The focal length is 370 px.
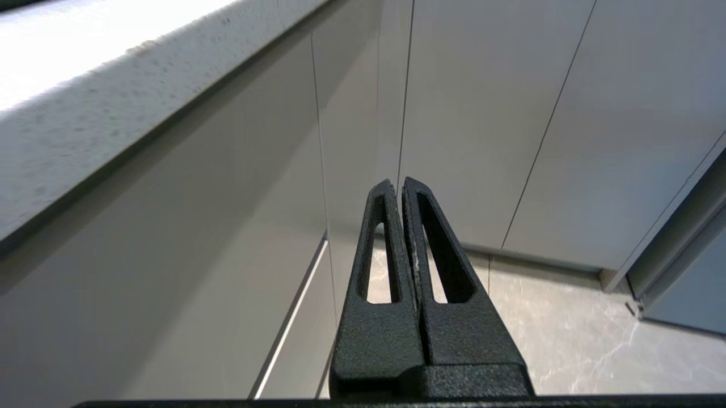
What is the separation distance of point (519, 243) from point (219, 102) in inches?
38.06

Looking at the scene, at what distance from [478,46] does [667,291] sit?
2.565 feet

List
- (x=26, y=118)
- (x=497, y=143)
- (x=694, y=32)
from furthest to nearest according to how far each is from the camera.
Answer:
(x=497, y=143)
(x=694, y=32)
(x=26, y=118)

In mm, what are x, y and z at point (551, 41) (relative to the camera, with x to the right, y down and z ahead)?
(360, -314, 676)

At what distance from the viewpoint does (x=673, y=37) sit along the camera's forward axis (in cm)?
62.4

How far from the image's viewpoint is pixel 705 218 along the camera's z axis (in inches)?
31.89

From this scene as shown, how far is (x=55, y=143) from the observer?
130 mm

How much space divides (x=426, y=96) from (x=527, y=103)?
0.21 m

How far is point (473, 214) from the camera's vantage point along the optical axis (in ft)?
3.30

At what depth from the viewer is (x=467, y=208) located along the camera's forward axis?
1.00 metres

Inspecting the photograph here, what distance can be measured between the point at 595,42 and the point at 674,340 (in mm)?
829

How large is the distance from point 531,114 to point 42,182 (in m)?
0.83

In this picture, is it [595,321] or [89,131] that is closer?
[89,131]

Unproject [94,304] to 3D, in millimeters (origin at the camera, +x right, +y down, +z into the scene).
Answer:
(-131, 47, 185)

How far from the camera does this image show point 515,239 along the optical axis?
1.03 meters

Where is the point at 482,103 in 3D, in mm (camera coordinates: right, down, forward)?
(270, -230, 792)

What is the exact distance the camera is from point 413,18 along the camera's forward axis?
708mm

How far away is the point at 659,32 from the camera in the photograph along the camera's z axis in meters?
0.62

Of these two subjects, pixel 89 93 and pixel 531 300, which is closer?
pixel 89 93

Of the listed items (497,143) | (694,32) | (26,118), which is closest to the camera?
(26,118)

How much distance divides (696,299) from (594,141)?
0.51 meters

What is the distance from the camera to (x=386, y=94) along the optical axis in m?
0.83

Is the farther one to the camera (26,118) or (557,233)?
(557,233)
